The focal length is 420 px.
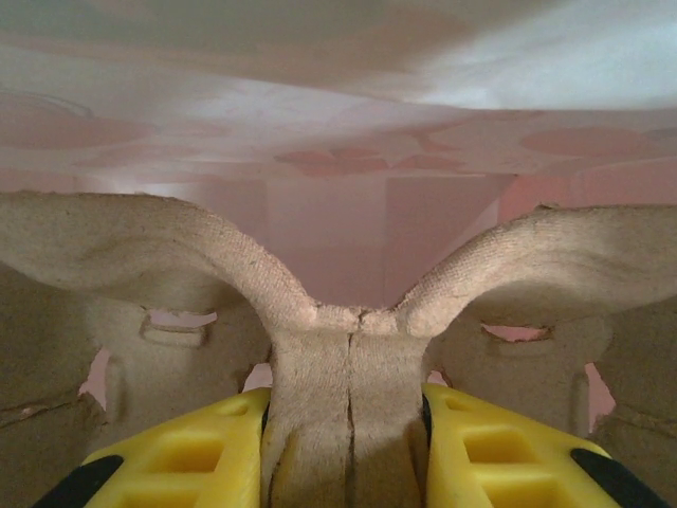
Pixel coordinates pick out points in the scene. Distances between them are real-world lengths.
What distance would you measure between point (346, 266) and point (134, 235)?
0.177 metres

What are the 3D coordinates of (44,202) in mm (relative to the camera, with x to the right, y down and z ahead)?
(-52, -9, 72)

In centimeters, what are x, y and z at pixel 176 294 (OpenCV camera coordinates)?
(-3.9, 1.0, 9.9)

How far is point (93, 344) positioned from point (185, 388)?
2.9 centimetres

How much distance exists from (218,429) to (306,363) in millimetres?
19

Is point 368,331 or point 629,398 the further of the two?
point 629,398

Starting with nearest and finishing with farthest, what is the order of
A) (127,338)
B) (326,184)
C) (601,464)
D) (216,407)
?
(601,464)
(216,407)
(127,338)
(326,184)

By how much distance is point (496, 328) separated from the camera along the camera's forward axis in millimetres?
114

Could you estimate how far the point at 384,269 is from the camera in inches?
9.66

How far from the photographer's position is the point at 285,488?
68 mm

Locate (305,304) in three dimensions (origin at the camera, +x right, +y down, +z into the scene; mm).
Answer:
(-6, 9, 74)

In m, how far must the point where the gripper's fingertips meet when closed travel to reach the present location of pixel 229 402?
0.027

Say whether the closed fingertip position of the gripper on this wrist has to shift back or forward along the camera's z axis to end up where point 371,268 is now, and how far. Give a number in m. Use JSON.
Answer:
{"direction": "forward", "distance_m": 0.152}

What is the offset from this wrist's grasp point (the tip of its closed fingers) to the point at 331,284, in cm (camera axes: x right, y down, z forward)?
(-0.6, -1.7, 15.0)

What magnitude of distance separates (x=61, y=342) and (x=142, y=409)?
0.027 m

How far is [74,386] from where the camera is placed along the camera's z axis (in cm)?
11.3

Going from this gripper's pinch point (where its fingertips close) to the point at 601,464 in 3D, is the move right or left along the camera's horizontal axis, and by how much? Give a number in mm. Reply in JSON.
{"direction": "right", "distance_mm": 36}

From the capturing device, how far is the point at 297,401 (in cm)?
7.3

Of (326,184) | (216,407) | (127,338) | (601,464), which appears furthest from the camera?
(326,184)

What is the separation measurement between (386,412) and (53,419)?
3.64 inches

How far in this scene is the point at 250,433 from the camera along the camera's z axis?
0.070m

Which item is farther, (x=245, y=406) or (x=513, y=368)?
(x=513, y=368)

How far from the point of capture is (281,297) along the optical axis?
73 mm

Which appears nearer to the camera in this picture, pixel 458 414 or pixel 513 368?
pixel 458 414

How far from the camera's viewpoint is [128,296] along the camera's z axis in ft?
0.316

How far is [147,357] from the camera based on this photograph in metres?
0.109
